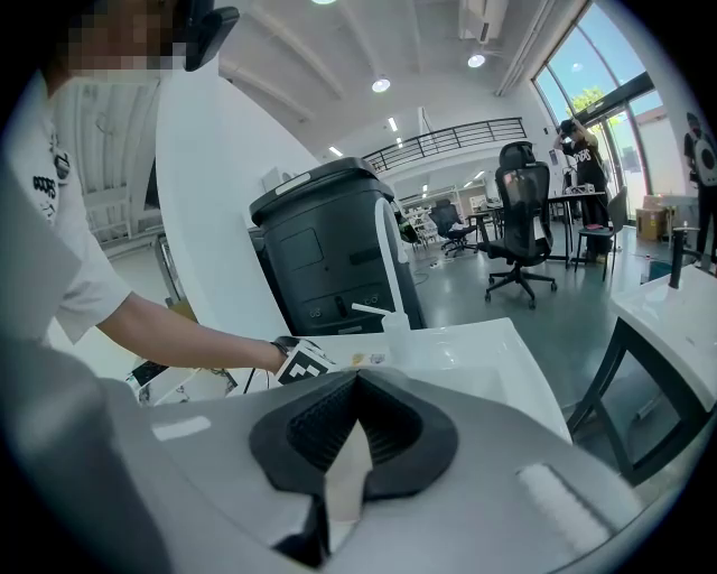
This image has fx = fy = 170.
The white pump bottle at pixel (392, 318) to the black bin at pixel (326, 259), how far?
0.346 meters
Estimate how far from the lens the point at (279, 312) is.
0.622 meters
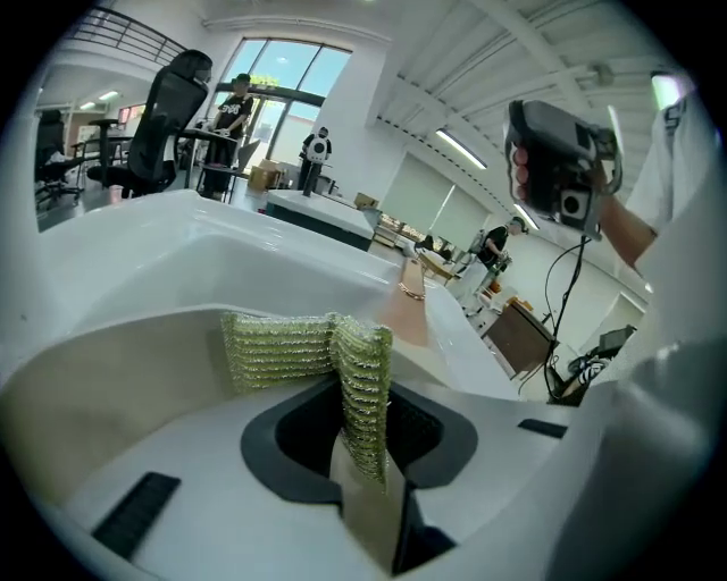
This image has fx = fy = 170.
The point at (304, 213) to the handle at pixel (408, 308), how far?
0.548 meters
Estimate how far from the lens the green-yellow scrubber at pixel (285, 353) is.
0.095 meters
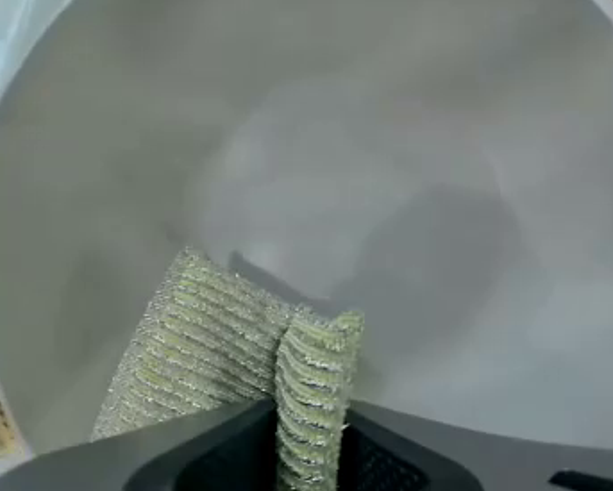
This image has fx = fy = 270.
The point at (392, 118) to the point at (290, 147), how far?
0.057 meters
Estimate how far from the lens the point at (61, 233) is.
0.144 meters
